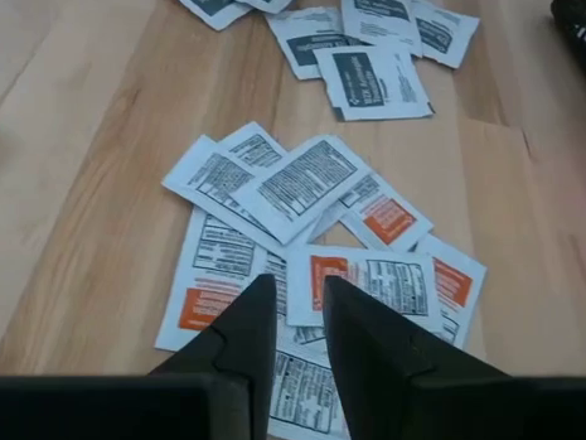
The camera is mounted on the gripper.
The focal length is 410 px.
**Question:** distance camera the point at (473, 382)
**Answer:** 4.6 cm

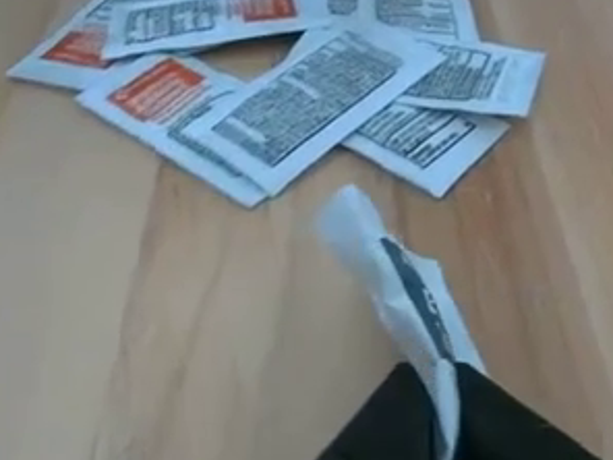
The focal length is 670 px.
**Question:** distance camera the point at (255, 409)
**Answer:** 11.3 cm

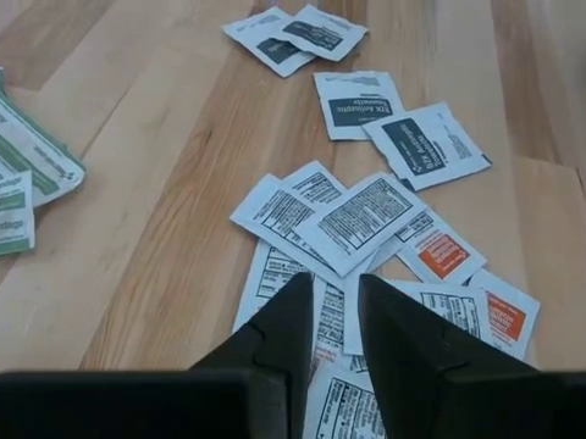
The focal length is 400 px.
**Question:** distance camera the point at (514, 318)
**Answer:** 16.8 cm

